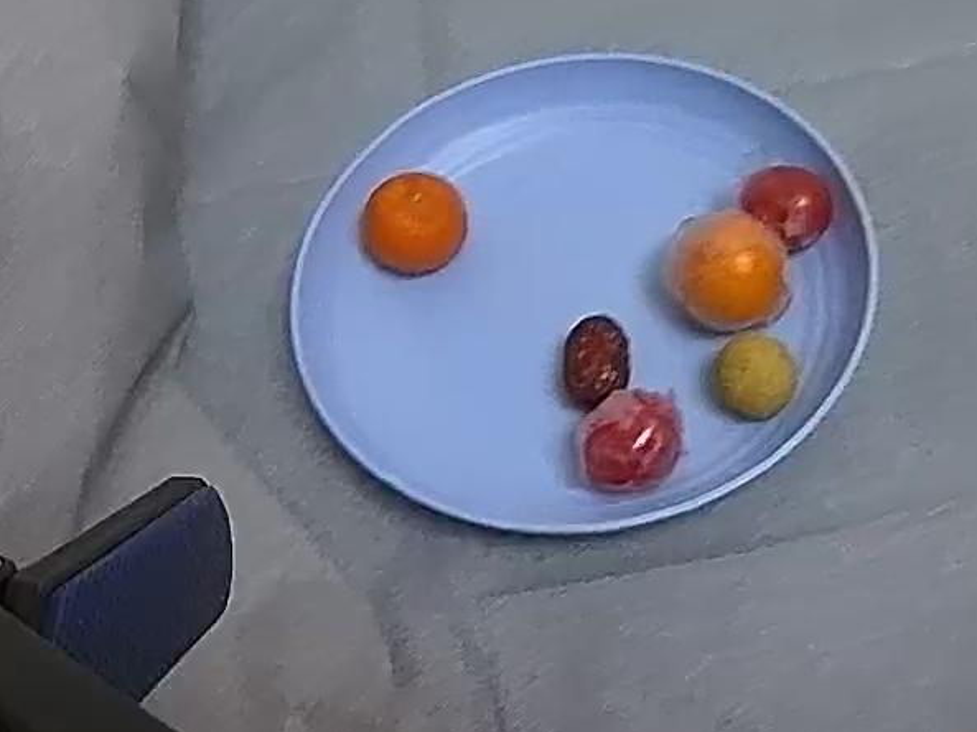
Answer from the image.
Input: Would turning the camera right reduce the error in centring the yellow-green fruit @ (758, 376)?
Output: Yes.
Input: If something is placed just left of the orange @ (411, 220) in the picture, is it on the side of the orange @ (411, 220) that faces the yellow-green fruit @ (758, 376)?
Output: No.
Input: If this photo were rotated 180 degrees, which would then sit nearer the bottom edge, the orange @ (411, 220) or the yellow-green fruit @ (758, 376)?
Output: The orange.
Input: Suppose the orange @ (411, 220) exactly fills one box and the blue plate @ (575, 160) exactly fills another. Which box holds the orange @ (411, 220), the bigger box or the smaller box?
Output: The smaller box.
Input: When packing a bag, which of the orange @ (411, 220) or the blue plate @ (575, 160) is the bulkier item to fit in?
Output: The blue plate.
